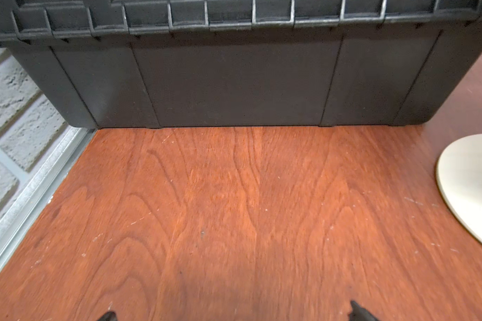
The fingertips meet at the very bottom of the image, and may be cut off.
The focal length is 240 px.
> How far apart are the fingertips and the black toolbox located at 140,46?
Approximately 19.2 cm
